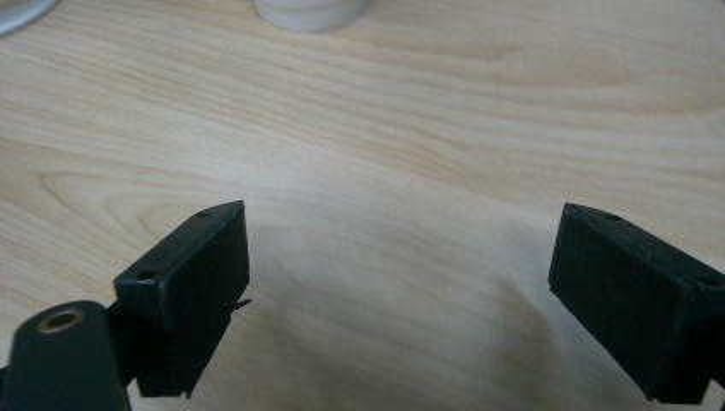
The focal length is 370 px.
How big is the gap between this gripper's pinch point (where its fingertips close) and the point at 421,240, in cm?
1.6

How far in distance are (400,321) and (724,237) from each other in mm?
109

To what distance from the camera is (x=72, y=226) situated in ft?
0.416

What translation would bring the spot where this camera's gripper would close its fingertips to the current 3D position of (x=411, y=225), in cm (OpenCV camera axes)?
(0.8, 0.0, 1.3)

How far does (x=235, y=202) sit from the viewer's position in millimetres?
92

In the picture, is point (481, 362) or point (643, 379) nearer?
point (643, 379)

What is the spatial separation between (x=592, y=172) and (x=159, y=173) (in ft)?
0.524

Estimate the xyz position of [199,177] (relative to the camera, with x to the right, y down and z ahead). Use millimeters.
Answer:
(-60, -10, 137)

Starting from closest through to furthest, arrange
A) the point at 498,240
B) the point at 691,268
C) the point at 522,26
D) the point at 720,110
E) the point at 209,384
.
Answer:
the point at 691,268 → the point at 209,384 → the point at 498,240 → the point at 720,110 → the point at 522,26

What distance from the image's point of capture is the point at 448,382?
100 millimetres

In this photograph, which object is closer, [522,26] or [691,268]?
[691,268]

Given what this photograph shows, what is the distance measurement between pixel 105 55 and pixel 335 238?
15.0 centimetres

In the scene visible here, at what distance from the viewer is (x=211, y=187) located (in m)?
0.135

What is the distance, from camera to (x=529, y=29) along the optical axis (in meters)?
0.178

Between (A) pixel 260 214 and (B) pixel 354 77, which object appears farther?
(B) pixel 354 77

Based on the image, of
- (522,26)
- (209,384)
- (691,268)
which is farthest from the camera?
(522,26)

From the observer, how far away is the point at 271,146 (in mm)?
145

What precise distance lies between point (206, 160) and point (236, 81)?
44 millimetres

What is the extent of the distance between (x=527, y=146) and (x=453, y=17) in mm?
84

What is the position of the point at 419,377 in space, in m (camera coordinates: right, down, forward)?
(0.016, 0.047, 0.101)

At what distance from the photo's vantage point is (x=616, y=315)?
0.073 metres

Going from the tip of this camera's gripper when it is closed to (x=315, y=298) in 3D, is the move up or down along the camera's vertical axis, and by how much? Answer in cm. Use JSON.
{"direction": "down", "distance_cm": 2.2}

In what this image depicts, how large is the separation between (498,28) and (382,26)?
5.6 cm

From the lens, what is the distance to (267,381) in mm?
100

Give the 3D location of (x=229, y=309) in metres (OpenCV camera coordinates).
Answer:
(-0.030, 0.024, 0.084)

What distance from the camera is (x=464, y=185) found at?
13.3cm

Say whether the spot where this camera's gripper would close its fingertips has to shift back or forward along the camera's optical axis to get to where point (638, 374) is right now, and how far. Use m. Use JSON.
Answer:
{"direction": "back", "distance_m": 0.044}
